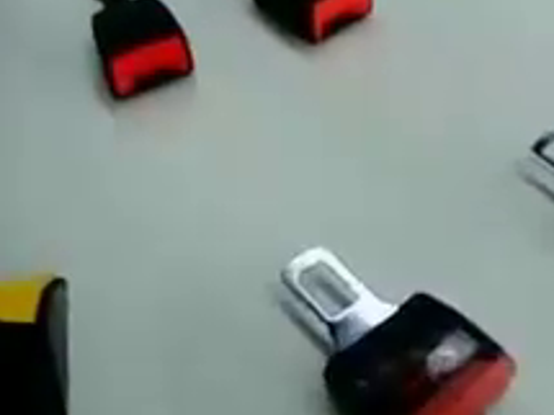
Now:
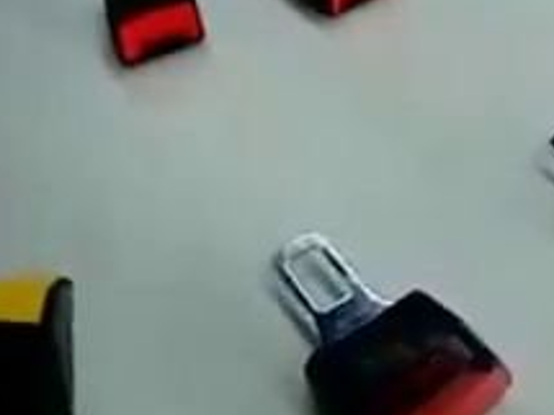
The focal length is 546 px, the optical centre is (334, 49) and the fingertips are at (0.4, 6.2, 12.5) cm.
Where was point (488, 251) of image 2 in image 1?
[480, 254]
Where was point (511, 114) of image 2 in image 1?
[487, 129]
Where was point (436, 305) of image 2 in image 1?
[440, 304]
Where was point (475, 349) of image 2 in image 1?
[481, 341]
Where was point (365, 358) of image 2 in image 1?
[379, 358]
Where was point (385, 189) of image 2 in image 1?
[378, 203]
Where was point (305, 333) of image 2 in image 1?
[318, 342]
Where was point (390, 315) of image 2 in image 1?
[397, 317]
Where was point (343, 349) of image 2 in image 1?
[357, 352]
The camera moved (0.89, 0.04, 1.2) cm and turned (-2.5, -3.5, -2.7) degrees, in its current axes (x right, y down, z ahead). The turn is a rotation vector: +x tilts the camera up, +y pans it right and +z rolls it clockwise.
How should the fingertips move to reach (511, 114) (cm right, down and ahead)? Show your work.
In image 1: (487, 129)
Lens distortion: too large to triangulate
Depth by eye ≈ 24.3 cm
Right of the camera ≈ 8.2 cm
Down from the camera ≈ 3.0 cm
From the fingertips = (right, down, depth) - fingertips = (8.2, 3.0, 24.3) - (0.4, 6.2, 12.5) = (7.8, -3.2, 11.8) cm
Between the fingers? no
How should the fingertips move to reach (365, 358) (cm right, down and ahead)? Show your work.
In image 1: (379, 358)
Lens distortion: noticeable, but triangulation still works here
Corrected for the turn = (379, 358) rotated by (2.5, 3.5, 2.7) degrees = (397, 332)
Parallax in x = 397 - 365 = 32 px
Pixels from centre = 397 - 334 = 63 px
Depth = (focal length × move right - pixels from centre × move ahead) / parallax = (546 × 0.89 - 63 × 1.2) / 32 = (485.94 - 75.6) / 32 = 410.34 / 32 = 12.8 cm
Right of the camera ≈ 0.8 cm
Down from the camera ≈ 8.2 cm
From the fingertips = (right, down, depth) - fingertips = (0.8, 8.2, 12.8) - (0.4, 6.2, 12.5) = (0.4, 2.0, 0.3) cm
Between the fingers? no
